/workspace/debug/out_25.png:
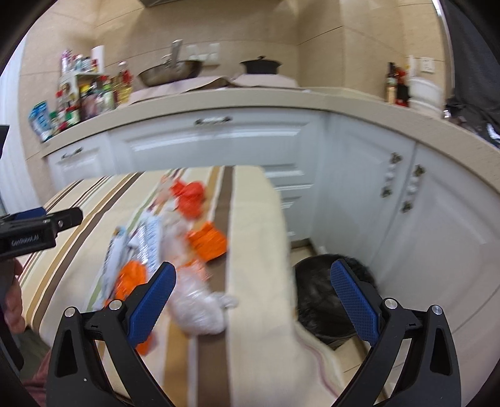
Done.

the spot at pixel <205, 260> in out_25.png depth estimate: 223 millimetres
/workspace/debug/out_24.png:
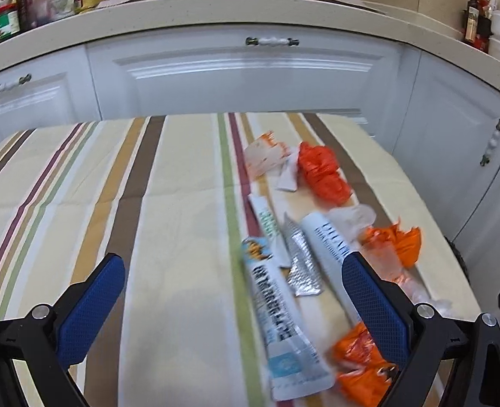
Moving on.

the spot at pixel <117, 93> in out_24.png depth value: 489 millimetres
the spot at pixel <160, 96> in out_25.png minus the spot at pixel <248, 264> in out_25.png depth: 279 millimetres
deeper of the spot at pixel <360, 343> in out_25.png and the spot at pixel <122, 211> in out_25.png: the spot at pixel <360, 343> in out_25.png
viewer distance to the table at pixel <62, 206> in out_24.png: 278 millimetres
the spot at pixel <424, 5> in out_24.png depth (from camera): 532 millimetres
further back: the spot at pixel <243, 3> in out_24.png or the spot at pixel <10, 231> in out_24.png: the spot at pixel <243, 3> in out_24.png
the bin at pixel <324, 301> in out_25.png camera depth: 488 millimetres
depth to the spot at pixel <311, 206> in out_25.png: 853 millimetres
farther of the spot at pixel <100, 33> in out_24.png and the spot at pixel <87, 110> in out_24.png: the spot at pixel <87, 110> in out_24.png
